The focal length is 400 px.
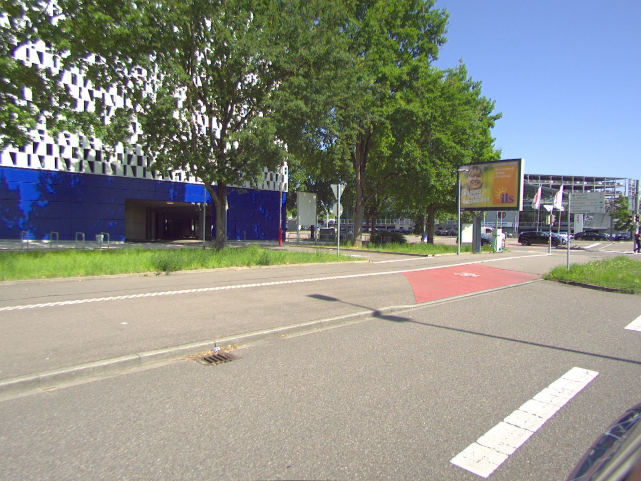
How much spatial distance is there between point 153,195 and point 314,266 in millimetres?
19562

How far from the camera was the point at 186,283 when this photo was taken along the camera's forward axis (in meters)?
9.54

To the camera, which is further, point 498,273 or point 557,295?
point 498,273

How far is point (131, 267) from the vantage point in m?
10.7

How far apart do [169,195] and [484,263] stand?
2266 cm

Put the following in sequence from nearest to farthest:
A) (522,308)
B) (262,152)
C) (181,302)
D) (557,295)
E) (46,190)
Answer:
1. (181,302)
2. (522,308)
3. (557,295)
4. (262,152)
5. (46,190)

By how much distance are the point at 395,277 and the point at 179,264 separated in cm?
656

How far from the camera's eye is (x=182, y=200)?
101 feet

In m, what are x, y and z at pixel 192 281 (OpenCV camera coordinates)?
(-3.26, 1.00, 9.93)

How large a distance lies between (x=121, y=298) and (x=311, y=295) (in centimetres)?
384

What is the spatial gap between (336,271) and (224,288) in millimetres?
5118

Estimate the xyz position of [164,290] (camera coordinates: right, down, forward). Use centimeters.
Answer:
(-343, 105, 858)

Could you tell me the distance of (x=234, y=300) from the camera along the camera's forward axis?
7.88 m

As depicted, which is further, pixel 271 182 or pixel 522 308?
pixel 271 182

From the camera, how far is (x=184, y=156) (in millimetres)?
16913

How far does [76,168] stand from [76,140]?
386 centimetres

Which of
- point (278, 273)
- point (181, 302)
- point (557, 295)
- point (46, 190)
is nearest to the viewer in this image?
point (181, 302)

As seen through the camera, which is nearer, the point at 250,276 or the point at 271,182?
the point at 250,276

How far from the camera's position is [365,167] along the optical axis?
28.3m

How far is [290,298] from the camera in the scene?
8.28 m

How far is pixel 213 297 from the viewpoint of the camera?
7966 millimetres

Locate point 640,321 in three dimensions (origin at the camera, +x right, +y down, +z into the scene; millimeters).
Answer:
(5621, 1368, 7380)

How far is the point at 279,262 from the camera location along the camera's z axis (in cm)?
1387
